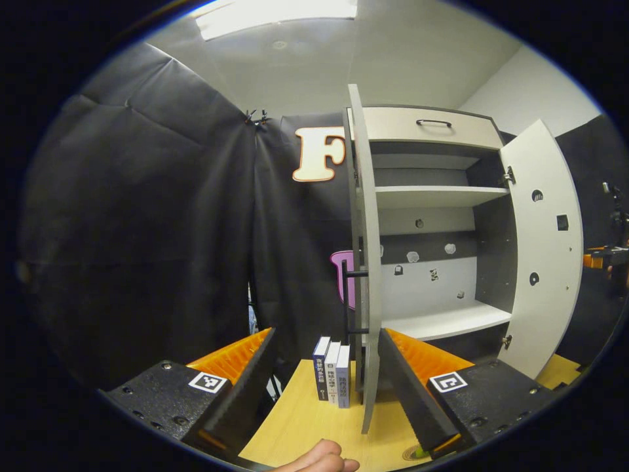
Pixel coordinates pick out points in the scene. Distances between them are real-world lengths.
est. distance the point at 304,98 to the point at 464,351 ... 2.380 m
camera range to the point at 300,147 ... 0.863 m
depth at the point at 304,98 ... 1.618 m
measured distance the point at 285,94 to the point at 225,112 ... 1.422 m
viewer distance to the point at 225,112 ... 0.648 m
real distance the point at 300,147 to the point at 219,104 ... 0.429 m
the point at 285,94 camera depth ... 1.625 m
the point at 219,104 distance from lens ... 0.592 m
